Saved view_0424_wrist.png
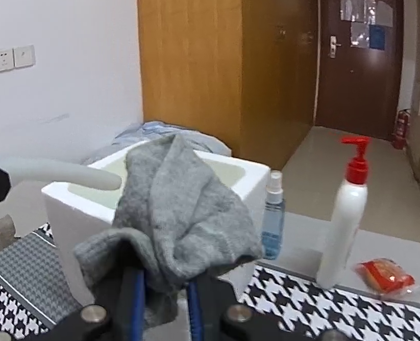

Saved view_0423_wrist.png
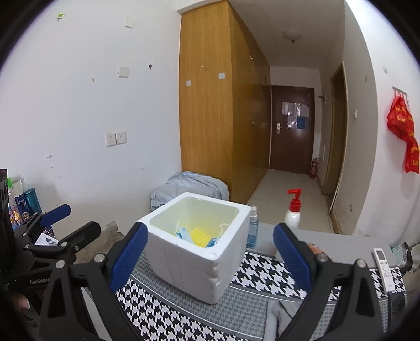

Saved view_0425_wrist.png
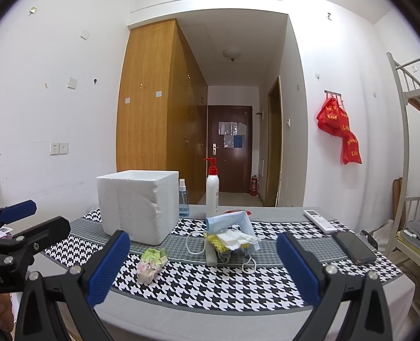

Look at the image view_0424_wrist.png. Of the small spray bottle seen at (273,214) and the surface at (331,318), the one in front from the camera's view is the surface at (331,318).
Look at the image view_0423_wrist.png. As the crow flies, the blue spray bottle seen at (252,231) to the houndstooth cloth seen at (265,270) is 12 cm.
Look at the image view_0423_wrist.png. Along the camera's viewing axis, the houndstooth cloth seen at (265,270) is 34 cm out.
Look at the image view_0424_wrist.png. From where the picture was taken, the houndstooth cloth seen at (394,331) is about 30 cm away.
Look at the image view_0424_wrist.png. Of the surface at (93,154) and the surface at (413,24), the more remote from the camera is the surface at (413,24).
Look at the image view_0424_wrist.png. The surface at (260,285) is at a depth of 39 cm.
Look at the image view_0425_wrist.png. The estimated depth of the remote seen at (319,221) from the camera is 47 cm.
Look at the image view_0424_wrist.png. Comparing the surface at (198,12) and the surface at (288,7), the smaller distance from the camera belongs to the surface at (198,12).
